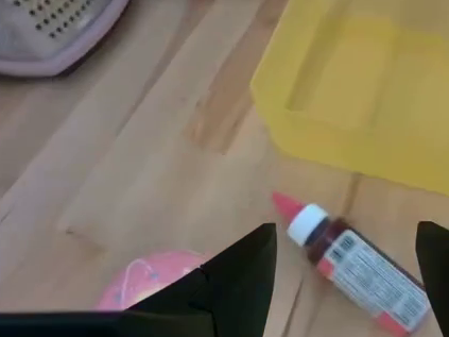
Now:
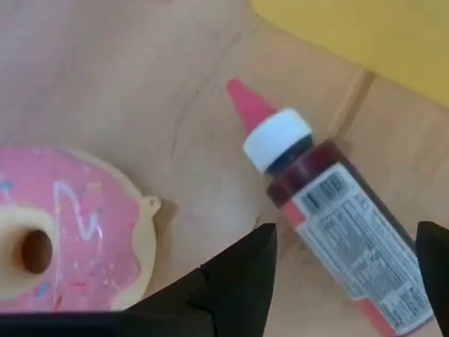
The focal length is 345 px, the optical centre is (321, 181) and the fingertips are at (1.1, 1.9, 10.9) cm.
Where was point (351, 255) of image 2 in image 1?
[367, 283]
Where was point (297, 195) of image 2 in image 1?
[327, 253]
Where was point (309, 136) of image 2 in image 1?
[327, 217]
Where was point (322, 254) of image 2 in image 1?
[348, 288]
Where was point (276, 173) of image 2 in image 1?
[311, 244]
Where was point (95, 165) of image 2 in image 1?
[198, 255]
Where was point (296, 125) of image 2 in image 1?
[318, 213]
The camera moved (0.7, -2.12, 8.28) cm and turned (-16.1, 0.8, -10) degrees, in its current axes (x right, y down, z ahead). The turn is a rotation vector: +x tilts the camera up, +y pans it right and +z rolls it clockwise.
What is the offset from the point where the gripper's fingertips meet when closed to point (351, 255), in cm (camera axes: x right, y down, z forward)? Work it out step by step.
Match in image 1: (367, 283)
Lens distortion: small
Corrected for the turn = (367, 283) rotated by (16.1, -0.8, 10) degrees = (351, 189)
Shift in y = 189 - 255 = -66 px
Pixels from centre = 189 - 181 = 8 px
Depth = (focal length * move down - pixels from centre * move ahead) / shift = (345 * (-2.12) - 8 * 8.28) / (-66) = (-731.4 - 66.24) / (-66) = -797.64 / (-66) = 12.1 cm
Right of the camera = (x - centre x) * depth / focal length = (351 - 321) * 12.1 / 345 = 1.1 cm
Down from the camera = (y - centre y) * depth / focal length = (255 - 181) * 12.1 / 345 = 2.6 cm
Offset = (right, down, depth) - fingertips = (1.1, 2.6, 12.1) - (1.1, 1.9, 10.9) = (0.0, 0.7, 1.2) cm
Would closing now pinch that exact spot? maybe
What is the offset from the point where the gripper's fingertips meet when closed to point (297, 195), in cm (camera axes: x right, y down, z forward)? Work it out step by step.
Match in image 1: (327, 253)
Lens distortion: small
Corrected for the turn = (327, 253) rotated by (16.1, -0.8, 10) degrees = (318, 155)
Shift in y = 155 - 195 = -40 px
Pixels from centre = 155 - 181 = -26 px
Depth = (focal length * move down - pixels from centre * move ahead) / shift = (345 * (-2.12) - (-26) * 8.28) / (-40) = (-731.4 - (-215.28)) / (-40) = -516.12 / (-40) = 12.9 cm
Right of the camera = (x - centre x) * depth / focal length = (297 - 321) * 12.9 / 345 = -0.9 cm
Down from the camera = (y - centre y) * depth / focal length = (195 - 181) * 12.9 / 345 = 0.5 cm
Offset = (right, down, depth) - fingertips = (-0.9, 0.5, 12.9) - (1.1, 1.9, 10.9) = (-2.0, -1.4, 2.0) cm
Would closing now pinch that exact spot? no
